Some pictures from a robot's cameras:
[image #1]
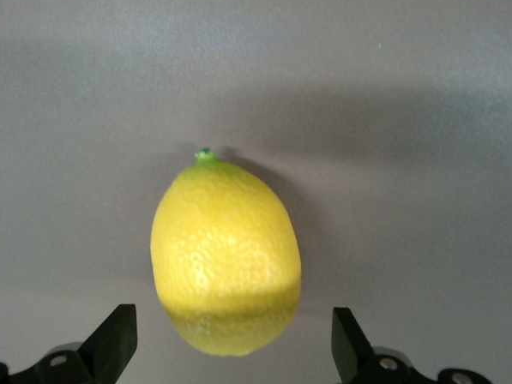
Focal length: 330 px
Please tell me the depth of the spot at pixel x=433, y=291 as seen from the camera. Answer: I'd estimate 179 mm.
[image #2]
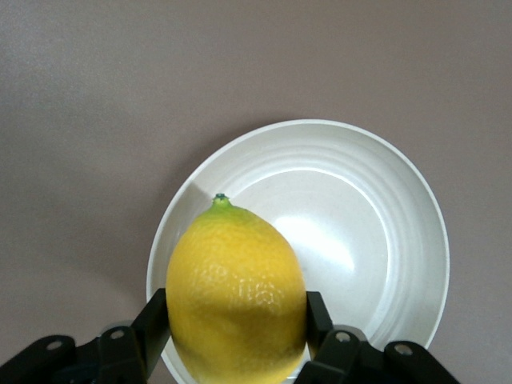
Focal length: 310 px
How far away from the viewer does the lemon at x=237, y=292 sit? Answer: 126 mm, roughly.
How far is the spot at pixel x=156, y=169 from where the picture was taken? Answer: It's about 194 mm away.
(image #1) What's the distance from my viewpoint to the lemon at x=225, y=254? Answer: 123 mm from the camera.
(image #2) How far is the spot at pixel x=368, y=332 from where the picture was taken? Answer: The depth is 224 mm.
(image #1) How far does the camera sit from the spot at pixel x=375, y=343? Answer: Close to 192 mm.
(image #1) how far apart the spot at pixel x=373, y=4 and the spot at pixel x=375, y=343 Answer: I'd say 178 mm.
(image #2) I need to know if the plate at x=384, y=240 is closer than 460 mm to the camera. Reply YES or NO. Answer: YES.
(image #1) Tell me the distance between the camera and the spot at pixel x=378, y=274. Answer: About 179 mm.
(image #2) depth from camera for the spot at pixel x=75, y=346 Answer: I'd estimate 108 mm.
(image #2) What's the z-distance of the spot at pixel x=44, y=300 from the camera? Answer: Its depth is about 184 mm.
